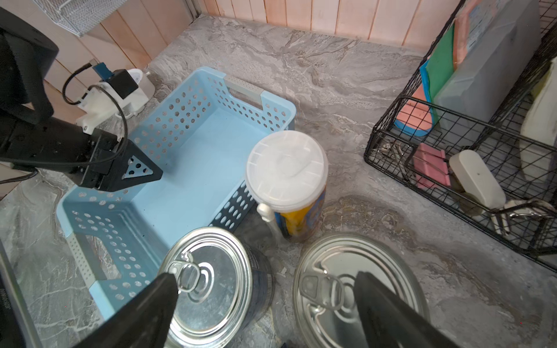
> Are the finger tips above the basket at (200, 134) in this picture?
no
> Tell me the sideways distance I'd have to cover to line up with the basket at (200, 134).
left: 14.1 cm
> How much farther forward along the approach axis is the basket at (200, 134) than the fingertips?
around 31.5 cm
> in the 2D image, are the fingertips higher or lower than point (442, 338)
higher
